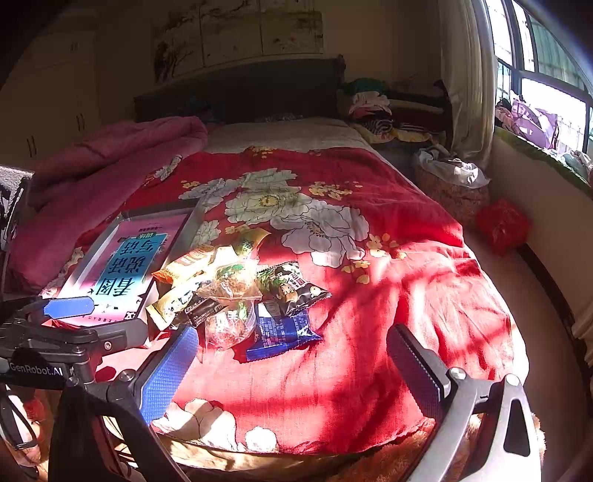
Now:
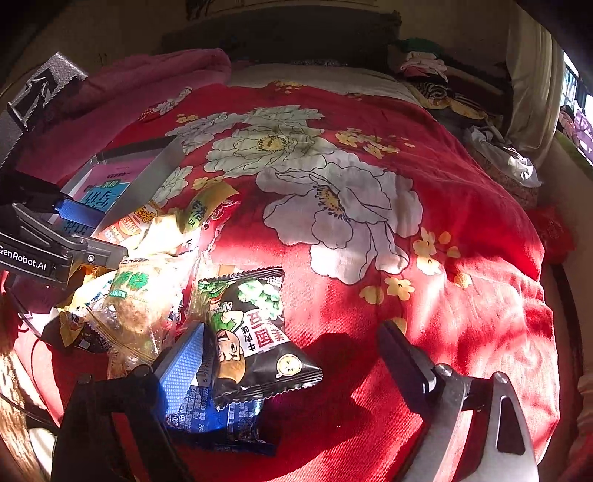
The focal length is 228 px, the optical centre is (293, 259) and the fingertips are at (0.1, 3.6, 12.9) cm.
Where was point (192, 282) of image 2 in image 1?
[254, 275]
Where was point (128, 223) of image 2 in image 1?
[196, 253]
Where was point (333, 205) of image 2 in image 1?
[317, 230]
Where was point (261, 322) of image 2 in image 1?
[297, 276]
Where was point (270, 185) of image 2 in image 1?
[279, 225]
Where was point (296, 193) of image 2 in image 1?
[296, 228]
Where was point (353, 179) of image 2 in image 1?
[326, 215]
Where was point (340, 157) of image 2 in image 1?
[315, 204]
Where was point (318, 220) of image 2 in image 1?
[311, 240]
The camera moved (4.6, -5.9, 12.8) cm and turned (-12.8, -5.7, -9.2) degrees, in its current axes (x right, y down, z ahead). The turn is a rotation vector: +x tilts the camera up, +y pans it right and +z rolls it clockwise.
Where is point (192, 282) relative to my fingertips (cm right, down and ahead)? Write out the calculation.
Match in image 1: (254, 275)
Lens distortion: small
Corrected for the turn = (254, 275) rotated by (12.8, 5.7, 9.2) degrees = (279, 219)
Shift in x = 279 - 192 = 87 px
Pixels from centre = 279 - 293 = -14 px
Depth = (focal length · move right - pixels from centre · move ahead) / shift = (228 · 4.6 - (-14) · 12.8) / 87 = (1048.8 - (-179.2)) / 87 = 1228 / 87 = 14.1 cm
Right of the camera ≈ -6.7 cm
Down from the camera ≈ 1.5 cm
Offset = (right, down, depth) - fingertips = (-6.7, 1.5, 14.1) - (0.1, 3.6, 12.9) = (-6.8, -2.1, 1.2) cm
Between the fingers? no
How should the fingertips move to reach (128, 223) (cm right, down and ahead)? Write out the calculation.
Match in image 1: (196, 253)
Lens distortion: too large to triangulate
Depth ≈ 14.6 cm
Right of the camera ≈ -13.2 cm
Down from the camera ≈ -2.9 cm
Offset = (right, down, depth) - fingertips = (-13.2, -2.9, 14.6) - (0.1, 3.6, 12.9) = (-13.3, -6.5, 1.7) cm
Between the fingers? no
